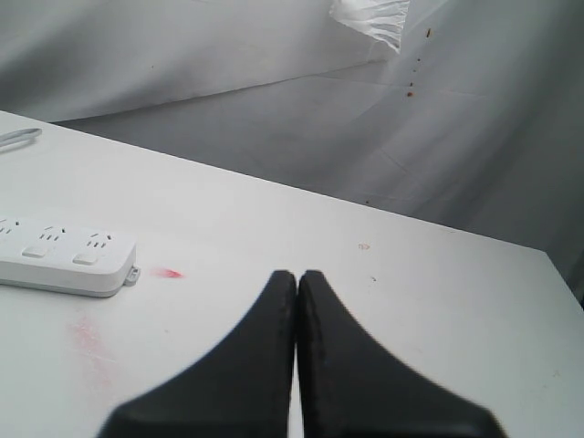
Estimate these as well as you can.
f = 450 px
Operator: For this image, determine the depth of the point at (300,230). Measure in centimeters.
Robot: I'd say 60.1 centimeters.
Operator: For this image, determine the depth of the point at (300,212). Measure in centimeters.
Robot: I'd say 64.6 centimeters.
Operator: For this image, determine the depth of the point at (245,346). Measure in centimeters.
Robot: I'd say 7.8 centimeters.
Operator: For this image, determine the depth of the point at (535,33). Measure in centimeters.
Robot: I'd say 84.8 centimeters.
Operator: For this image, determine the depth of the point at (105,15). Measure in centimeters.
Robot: I'd say 86.8 centimeters.
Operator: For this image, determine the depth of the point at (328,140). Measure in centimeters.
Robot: I'd say 96.0 centimeters.
